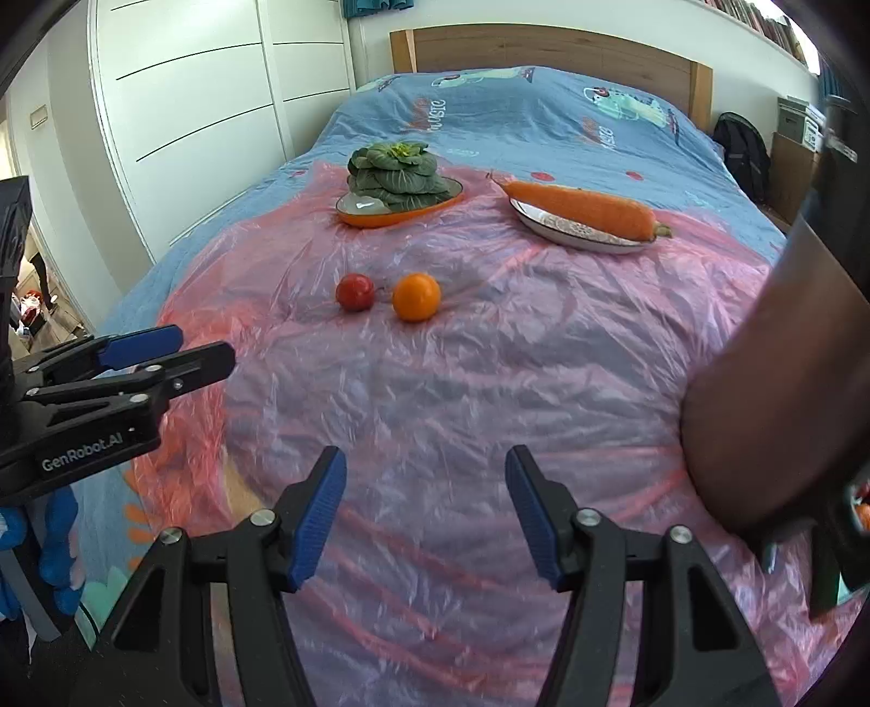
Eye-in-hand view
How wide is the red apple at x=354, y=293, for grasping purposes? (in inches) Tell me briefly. The width across the red apple at x=354, y=293 works out to 1.3 in.
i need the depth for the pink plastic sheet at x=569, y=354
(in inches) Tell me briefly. The distance from the camera to the pink plastic sheet at x=569, y=354 is 8.3 in.
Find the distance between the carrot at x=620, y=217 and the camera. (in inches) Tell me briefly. Looking through the camera, the carrot at x=620, y=217 is about 11.9 in away.
